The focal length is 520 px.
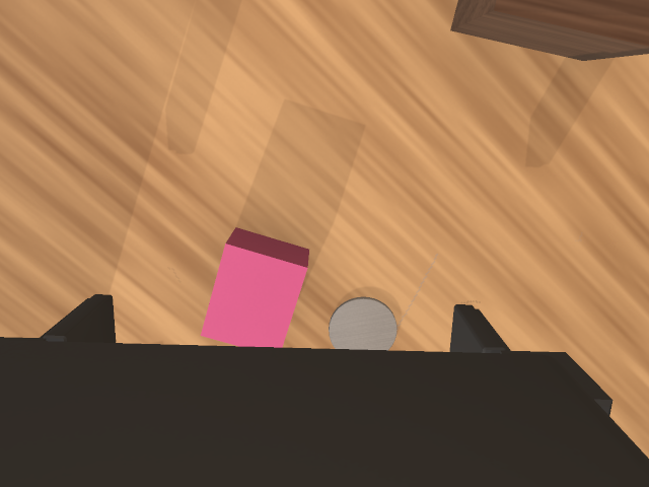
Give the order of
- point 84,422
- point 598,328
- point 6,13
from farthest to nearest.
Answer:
1. point 598,328
2. point 6,13
3. point 84,422

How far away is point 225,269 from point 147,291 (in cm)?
4.1

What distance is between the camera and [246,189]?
17.8 cm

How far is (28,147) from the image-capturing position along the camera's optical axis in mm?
174

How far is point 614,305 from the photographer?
0.190m

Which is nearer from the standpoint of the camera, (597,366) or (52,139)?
(52,139)

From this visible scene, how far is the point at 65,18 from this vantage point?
0.534 feet

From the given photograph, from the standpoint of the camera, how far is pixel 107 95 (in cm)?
16.9

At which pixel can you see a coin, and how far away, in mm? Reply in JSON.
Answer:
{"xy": [363, 325], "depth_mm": 190}

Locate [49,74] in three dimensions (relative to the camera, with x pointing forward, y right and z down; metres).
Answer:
(0.167, -0.088, -0.054)

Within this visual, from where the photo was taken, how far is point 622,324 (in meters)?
0.192

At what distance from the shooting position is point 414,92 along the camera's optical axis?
169mm

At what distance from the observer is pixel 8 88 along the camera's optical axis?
16.9cm

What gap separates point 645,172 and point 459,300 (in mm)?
75

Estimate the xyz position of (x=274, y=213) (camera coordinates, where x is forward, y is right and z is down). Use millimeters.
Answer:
(180, -17, -10)

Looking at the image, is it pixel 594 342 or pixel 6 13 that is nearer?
pixel 6 13

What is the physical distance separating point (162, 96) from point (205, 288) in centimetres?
6.7

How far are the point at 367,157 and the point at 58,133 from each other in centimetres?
10.2

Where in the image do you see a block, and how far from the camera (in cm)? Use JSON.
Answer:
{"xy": [256, 290], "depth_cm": 16.7}
